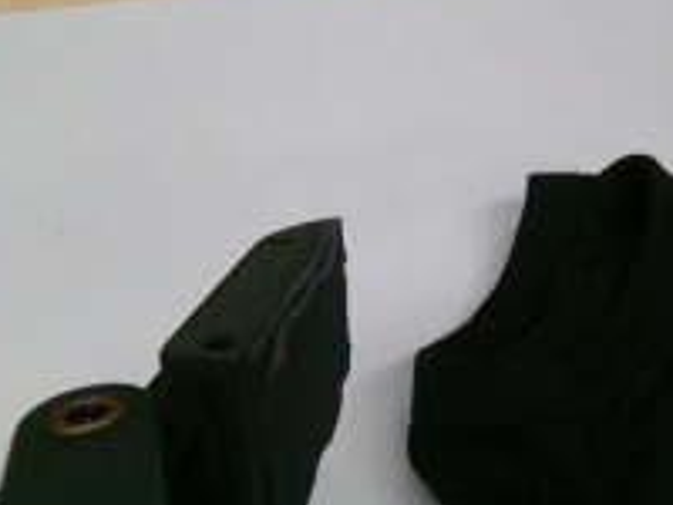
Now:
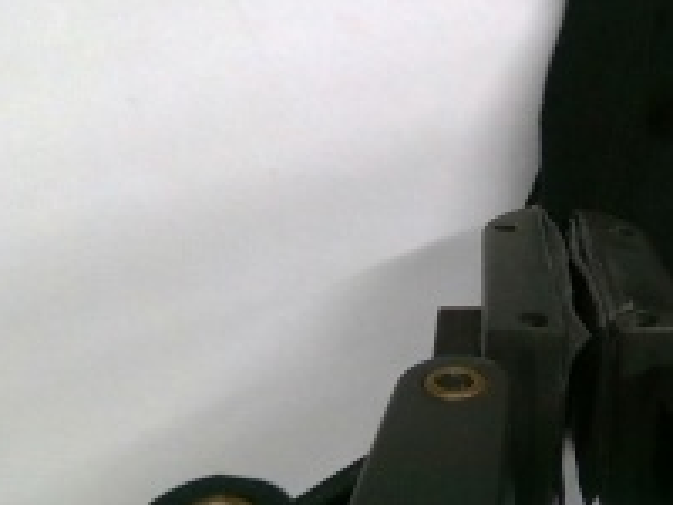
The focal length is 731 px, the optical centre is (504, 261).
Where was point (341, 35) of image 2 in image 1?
[404, 346]
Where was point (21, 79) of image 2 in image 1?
hidden
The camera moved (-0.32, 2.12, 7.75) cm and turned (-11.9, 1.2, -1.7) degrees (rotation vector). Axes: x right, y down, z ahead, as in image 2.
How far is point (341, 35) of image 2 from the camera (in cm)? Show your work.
Same point in image 1: (404, 346)
Lens distortion: small
Corrected for the turn = (404, 346) rotated by (11.9, -1.2, 1.7) degrees = (388, 190)
Disparity in y = 190 - 35 = 155 px
Pixels from centre = 190 - 261 = -71 px
Depth = (focal length * move down - pixels from centre * move ahead) / disparity = (731 * 2.12 - (-71) * 7.75) / 155 = (1549.72 - (-550.25)) / 155 = 2099.97 / 155 = 13.5 cm
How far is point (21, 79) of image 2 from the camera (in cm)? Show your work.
Same point in image 1: hidden, so can't triangulate
Depth: about 11.4 cm
